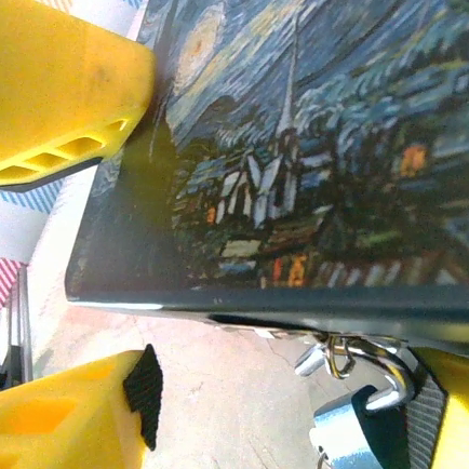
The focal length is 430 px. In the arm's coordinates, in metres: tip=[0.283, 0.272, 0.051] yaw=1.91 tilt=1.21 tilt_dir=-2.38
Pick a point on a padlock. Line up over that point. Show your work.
Padlock: at (384, 444)
Going straight down, the gripper lands at: (386, 391)
Offset right in the image ~ 0.014 m
Offset up in the image ~ -0.014 m
Image right, in the arm's axes = (cos(yaw), sin(yaw)) = (cos(1.91), sin(1.91)) = (-0.333, 0.943)
Image up, in the arm's axes = (-sin(yaw), cos(yaw)) = (-0.943, -0.333)
Move = offset right * image right + offset up * image up = 0.014 * (-0.333, 0.943) + (-0.014) * (-0.943, -0.333) = (0.009, 0.018) m
Target = tip + move = (0.283, 0.272) + (0.009, 0.018) = (0.292, 0.290) m
Length of the move = sqrt(0.009**2 + 0.018**2) = 0.02012 m
Already lined up (within 0.02 m)? 0.02012 >= 0.02, so no
